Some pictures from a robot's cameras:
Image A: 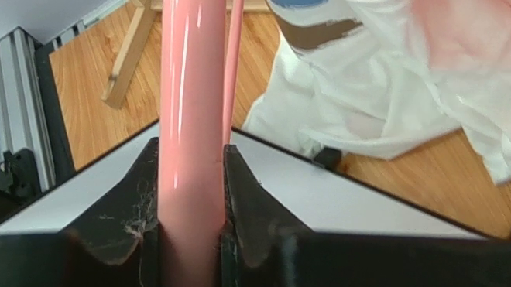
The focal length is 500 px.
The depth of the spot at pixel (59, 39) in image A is 687 mm.
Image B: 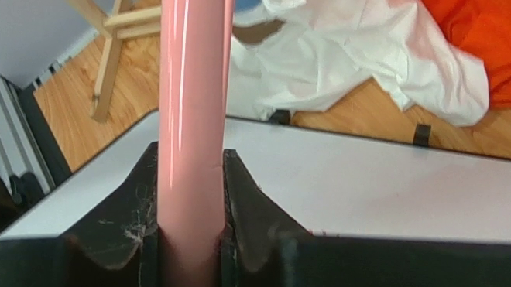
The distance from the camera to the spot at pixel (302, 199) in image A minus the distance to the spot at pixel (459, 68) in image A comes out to 65 mm.
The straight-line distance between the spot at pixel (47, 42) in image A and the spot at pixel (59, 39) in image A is 49 mm.
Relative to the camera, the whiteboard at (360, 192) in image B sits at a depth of 436 mm.
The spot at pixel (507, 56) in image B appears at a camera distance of 489 mm.
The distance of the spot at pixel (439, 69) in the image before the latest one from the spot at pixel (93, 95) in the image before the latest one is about 403 mm.
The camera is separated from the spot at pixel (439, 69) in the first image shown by 333 mm.
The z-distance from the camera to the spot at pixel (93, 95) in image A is 585 mm.
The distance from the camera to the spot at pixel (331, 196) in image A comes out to 401 mm.
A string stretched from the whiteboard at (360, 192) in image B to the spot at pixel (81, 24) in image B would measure 575 mm.
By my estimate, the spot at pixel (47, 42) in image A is 723 mm from the camera.
